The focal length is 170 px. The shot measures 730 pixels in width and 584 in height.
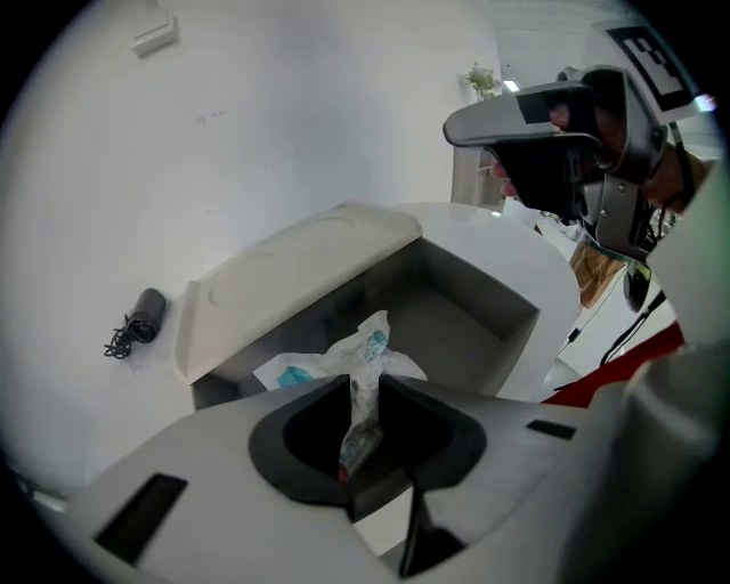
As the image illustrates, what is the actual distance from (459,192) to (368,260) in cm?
95.8

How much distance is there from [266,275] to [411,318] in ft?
0.485

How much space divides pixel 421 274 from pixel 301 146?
416mm

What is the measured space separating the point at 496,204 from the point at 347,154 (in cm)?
139.6

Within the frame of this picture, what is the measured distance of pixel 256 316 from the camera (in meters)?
0.114

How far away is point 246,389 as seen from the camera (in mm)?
130

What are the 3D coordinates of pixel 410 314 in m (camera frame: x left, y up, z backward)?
(-0.048, -0.022, -0.173)

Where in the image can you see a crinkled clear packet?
[368, 354]

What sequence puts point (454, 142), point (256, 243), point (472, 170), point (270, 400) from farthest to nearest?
point (472, 170) > point (256, 243) > point (454, 142) > point (270, 400)

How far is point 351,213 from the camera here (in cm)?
21.0

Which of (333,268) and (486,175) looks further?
(486,175)

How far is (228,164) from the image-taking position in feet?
0.840

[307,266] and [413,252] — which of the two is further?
[413,252]

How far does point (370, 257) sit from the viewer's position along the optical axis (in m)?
0.140

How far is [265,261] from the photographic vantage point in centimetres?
17.1

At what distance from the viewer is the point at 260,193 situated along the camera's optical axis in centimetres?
33.2

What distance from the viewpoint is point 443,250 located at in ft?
0.499

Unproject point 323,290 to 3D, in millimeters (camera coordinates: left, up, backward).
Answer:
(30, 2, -124)
